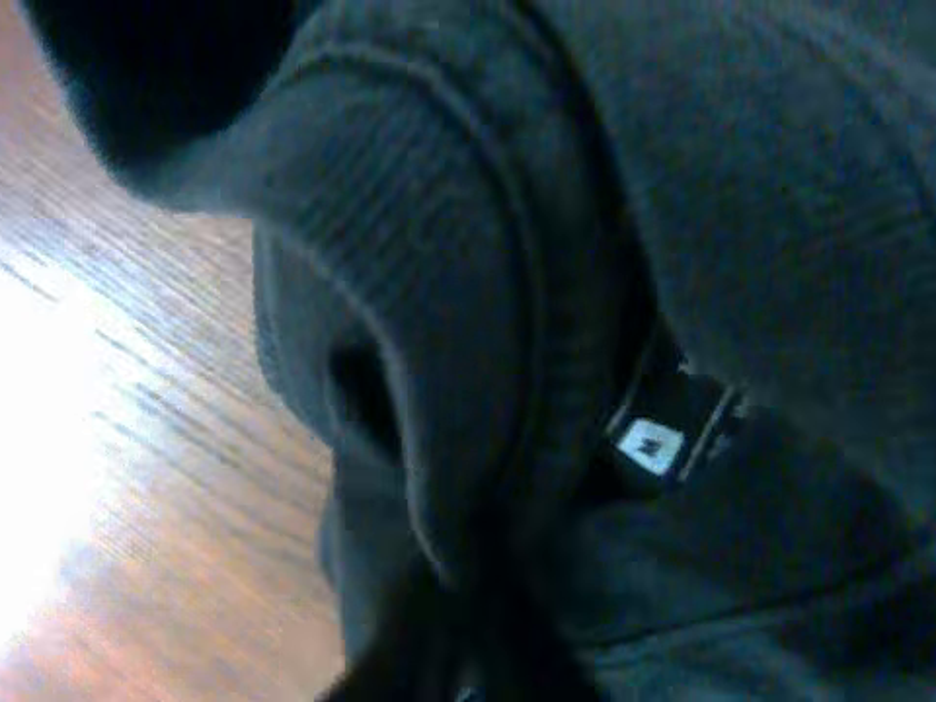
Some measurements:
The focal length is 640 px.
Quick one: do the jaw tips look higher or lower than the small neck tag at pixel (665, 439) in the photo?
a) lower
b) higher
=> a)
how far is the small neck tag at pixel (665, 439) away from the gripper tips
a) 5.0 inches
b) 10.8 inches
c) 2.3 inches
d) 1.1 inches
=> c)
